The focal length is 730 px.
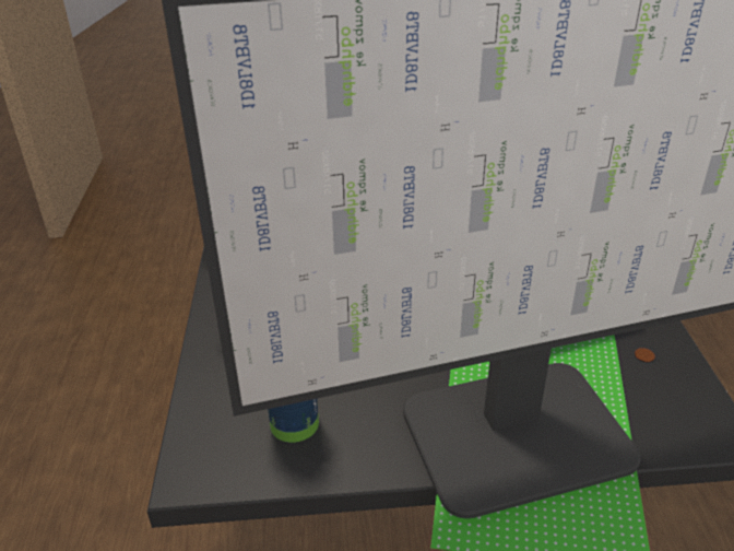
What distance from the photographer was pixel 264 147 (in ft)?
1.67

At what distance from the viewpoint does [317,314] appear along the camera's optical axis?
0.60m

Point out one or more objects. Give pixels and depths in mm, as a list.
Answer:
- monitor [497, 199]: 589 mm

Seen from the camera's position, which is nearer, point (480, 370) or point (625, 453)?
point (625, 453)

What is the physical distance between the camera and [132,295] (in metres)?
2.24

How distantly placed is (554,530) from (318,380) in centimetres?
26.9

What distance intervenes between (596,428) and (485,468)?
0.452 ft

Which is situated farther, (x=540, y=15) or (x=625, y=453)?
(x=625, y=453)

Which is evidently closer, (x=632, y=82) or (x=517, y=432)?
(x=632, y=82)

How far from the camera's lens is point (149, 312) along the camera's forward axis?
2.18m

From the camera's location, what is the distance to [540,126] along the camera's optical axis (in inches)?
22.03

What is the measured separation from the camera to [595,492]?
716 mm

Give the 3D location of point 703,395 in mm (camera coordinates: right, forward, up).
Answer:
(391, 823, -139)

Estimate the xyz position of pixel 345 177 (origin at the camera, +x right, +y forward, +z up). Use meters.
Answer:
(-0.016, 0.540, 0.072)

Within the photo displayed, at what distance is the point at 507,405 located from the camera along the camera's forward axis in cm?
75.5

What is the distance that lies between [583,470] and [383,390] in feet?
0.79

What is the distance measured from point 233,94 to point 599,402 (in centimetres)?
54.0

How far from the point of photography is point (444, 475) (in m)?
0.73
